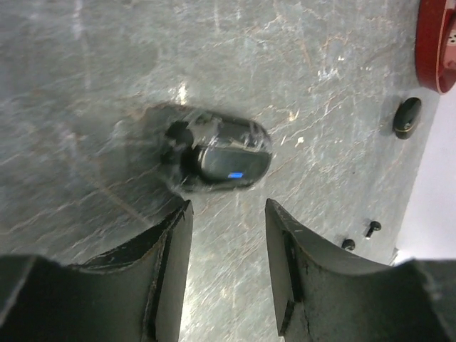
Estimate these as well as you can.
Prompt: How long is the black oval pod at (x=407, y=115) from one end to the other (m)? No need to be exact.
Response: Around 0.05 metres, longest side.

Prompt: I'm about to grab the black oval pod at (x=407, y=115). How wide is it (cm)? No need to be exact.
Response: 3 centimetres or so.

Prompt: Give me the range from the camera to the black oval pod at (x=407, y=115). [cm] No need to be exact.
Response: Around 36 centimetres.

